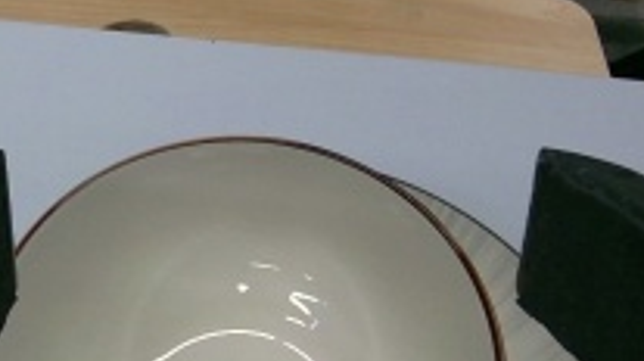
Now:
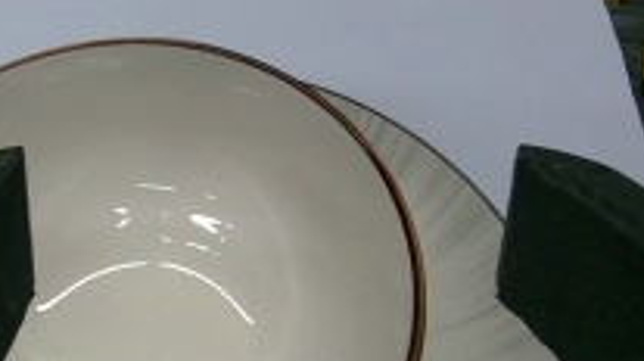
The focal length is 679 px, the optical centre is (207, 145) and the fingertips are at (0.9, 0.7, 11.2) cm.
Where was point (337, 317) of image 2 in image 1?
out of view
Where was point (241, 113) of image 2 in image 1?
[332, 204]
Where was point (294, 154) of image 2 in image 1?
[380, 240]
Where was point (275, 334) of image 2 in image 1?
out of view
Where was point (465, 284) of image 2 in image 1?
out of view
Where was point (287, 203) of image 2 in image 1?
[373, 283]
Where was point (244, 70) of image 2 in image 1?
[329, 163]
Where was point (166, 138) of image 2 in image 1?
[263, 223]
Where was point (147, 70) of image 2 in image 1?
[245, 164]
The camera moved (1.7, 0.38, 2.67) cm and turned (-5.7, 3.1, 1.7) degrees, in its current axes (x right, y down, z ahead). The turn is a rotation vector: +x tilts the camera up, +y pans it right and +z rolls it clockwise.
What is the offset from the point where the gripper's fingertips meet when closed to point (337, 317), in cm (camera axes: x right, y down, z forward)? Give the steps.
In image 1: out of view, so can't triangulate
Depth by eye ≈ 15.1 cm
Right of the camera = (x - centre x) * depth / focal length = (337 - 207) * 15.1 / 679 = 2.9 cm
Down from the camera = (y - centre y) * depth / focal length = (317 - 145) * 15.1 / 679 = 3.8 cm
From the fingertips = (right, down, depth) - fingertips = (2.9, 3.8, 15.1) - (0.9, 0.7, 11.2) = (2.0, 3.1, 3.9) cm
Between the fingers? no
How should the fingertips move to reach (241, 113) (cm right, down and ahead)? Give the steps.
In image 1: (332, 204)
Lens distortion: small
Without the rotation = (332, 204) rotated by (5.7, -3.1, -1.7) degrees = (295, 133)
Parallax in x = 295 - 241 = 54 px
Pixels from centre = 295 - 207 = 88 px
Depth = (focal length * move right - pixels from centre * move ahead) / parallax = (679 * 1.7 - 88 * 2.67) / 54 = (1154.3 - 234.96) / 54 = 919.34 / 54 = 17.0 cm
Right of the camera = (x - centre x) * depth / focal length = (241 - 207) * 17.0 / 679 = 0.9 cm
Down from the camera = (y - centre y) * depth / focal length = (113 - 145) * 17.0 / 679 = -0.8 cm
From the fingertips = (right, down, depth) - fingertips = (0.9, -0.8, 17.0) - (0.9, 0.7, 11.2) = (0.0, -1.5, 5.8) cm
Between the fingers? no
